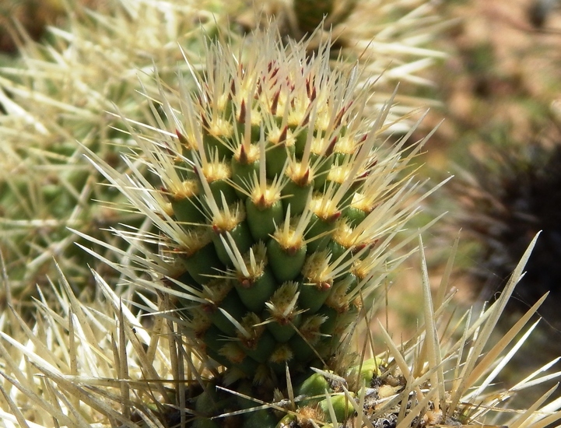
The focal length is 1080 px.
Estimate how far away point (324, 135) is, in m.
0.238
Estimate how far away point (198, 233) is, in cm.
22.8
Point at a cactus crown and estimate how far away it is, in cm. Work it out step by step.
Position in the image: (267, 205)
Edge pixels: (270, 31), (273, 383)
Apparent size = √((273 − 270)² + (383 − 31)²) = 352 px
Real size ≈ 7.5 cm
Depth = focal length × real size / apparent size = 1080 × 7.5 / 352 = 23.0 cm
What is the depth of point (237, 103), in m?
0.230
